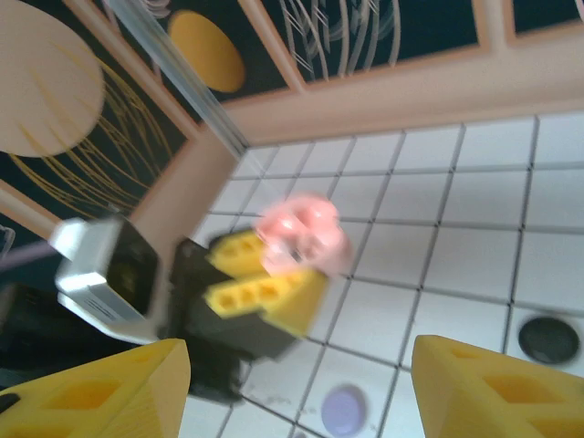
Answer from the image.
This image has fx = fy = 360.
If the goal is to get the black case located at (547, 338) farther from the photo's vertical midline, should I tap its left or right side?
Left

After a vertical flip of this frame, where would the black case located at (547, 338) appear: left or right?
Right

